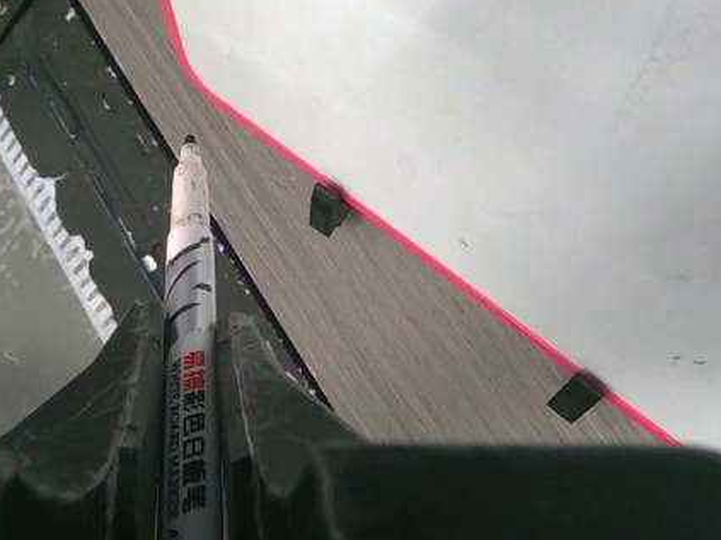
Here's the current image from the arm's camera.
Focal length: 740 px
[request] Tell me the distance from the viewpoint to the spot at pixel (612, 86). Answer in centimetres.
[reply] 20.3 cm
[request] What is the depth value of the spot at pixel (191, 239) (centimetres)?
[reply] 14.8 cm
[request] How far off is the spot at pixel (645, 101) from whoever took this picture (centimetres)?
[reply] 20.0 cm
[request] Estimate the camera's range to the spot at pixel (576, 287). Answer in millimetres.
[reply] 282 mm
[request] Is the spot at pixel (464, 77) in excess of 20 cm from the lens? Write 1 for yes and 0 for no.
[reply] 1
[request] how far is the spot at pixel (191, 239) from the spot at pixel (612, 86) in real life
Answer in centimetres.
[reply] 11.9 cm
